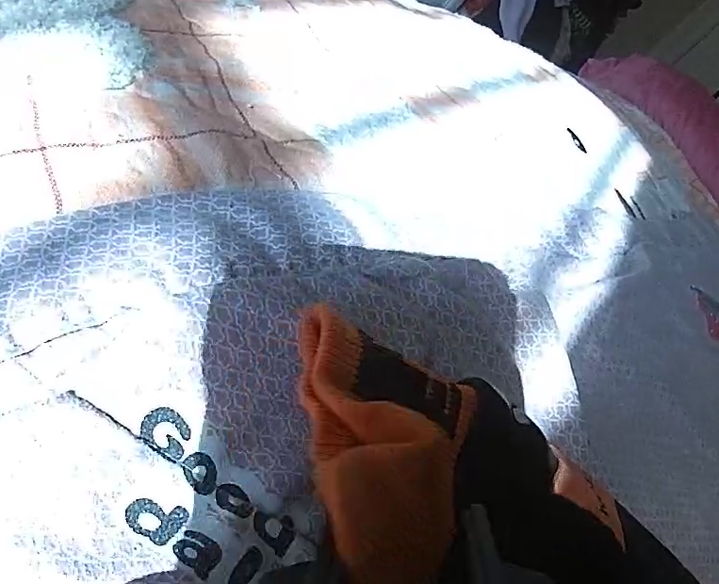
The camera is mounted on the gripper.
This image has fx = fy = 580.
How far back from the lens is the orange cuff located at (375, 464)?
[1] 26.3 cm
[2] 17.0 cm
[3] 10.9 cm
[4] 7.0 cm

3

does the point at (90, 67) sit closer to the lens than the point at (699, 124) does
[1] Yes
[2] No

1

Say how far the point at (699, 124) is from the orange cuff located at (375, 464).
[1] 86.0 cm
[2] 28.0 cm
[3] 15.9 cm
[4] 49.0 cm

1

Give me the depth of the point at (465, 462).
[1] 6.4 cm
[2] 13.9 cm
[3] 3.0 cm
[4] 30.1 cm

2

